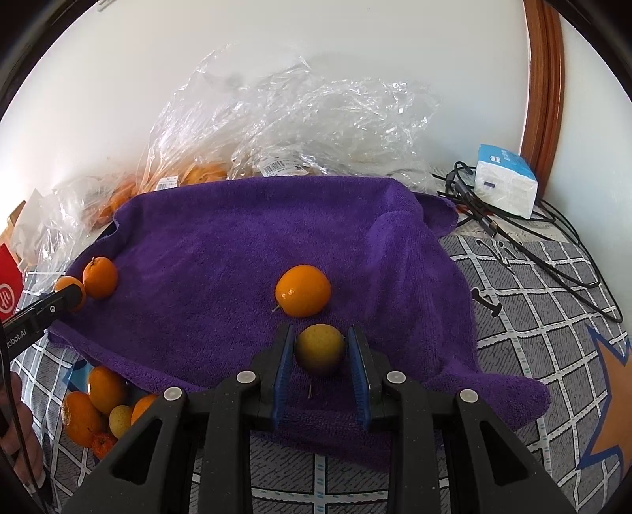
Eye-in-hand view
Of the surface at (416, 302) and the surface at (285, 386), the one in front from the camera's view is the surface at (285, 386).
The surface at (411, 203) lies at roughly 7 inches from the camera.
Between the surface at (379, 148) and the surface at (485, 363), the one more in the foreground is the surface at (485, 363).
